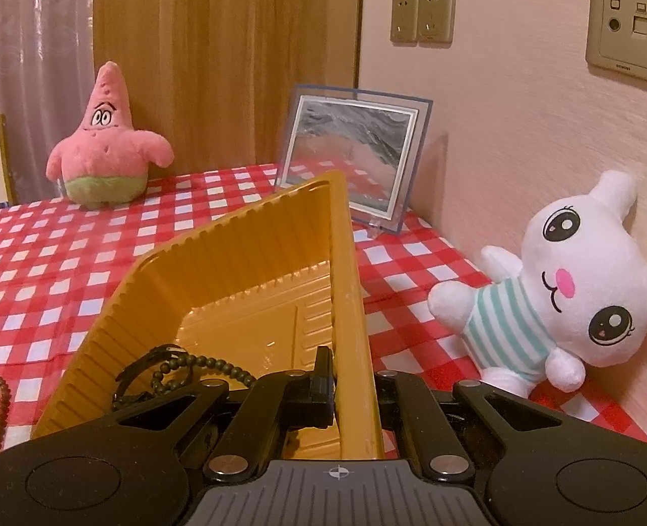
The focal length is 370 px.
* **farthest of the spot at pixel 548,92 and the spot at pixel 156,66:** spot at pixel 156,66
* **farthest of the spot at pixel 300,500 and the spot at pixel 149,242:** spot at pixel 149,242
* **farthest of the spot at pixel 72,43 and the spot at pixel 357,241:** spot at pixel 72,43
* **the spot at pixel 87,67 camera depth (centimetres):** 116.3
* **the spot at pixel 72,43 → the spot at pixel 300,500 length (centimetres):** 173.1
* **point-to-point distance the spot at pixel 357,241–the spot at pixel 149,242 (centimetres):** 27.6
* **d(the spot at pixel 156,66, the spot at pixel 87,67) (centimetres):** 99.6
